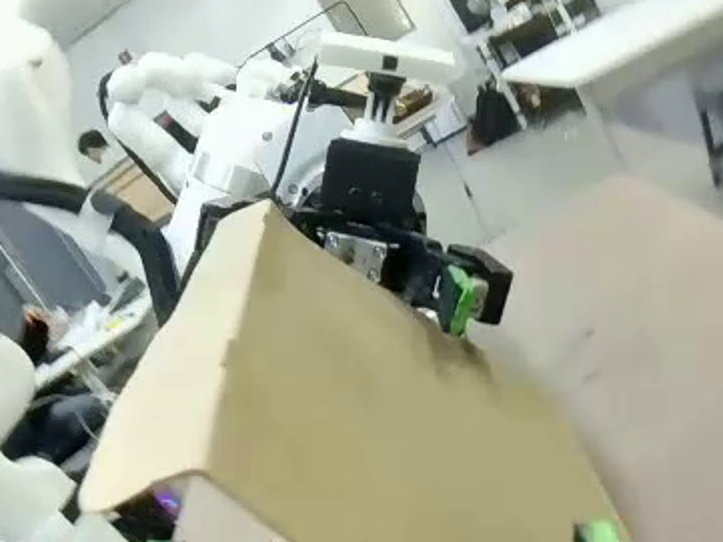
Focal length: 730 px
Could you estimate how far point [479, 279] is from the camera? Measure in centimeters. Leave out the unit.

34.7

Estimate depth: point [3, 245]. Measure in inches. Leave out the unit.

190.1

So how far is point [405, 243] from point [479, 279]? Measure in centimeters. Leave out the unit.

4.9

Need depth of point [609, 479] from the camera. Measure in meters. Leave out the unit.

0.415

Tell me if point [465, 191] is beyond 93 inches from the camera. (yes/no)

yes

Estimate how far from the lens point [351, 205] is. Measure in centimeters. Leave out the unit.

40.0

